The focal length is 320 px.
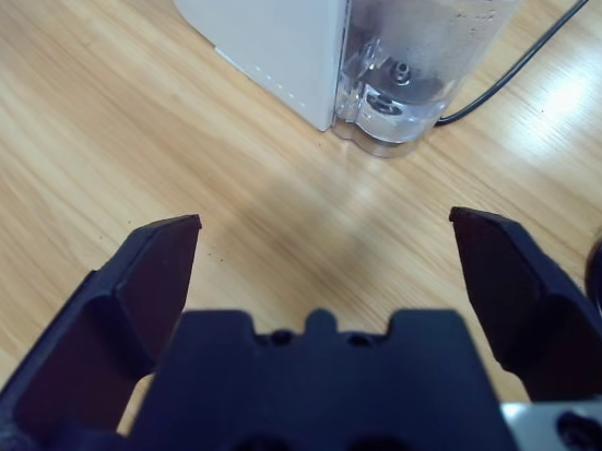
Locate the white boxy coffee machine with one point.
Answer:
(268, 11)

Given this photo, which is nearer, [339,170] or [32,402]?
[32,402]

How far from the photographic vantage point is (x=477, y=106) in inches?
10.82

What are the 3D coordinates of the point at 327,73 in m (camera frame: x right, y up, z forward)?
(0.017, 0.095, 0.204)

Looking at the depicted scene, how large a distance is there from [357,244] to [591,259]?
7.29 inches

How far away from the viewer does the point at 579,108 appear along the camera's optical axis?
275mm

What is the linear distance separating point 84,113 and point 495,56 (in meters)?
0.36

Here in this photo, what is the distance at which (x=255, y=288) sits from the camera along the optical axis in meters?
0.24

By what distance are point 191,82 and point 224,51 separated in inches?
1.51

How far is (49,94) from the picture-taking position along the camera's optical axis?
0.28 metres

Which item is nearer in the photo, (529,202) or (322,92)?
(322,92)

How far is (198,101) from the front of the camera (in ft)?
0.92

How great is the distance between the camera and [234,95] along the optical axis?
0.28m

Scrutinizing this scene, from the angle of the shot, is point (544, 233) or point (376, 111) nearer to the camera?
point (376, 111)

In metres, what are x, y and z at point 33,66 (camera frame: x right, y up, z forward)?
(-0.233, 0.139, 0.292)

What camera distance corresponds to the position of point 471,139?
0.27 m

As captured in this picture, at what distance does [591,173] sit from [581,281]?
0.10 metres

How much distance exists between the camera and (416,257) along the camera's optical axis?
0.24 m
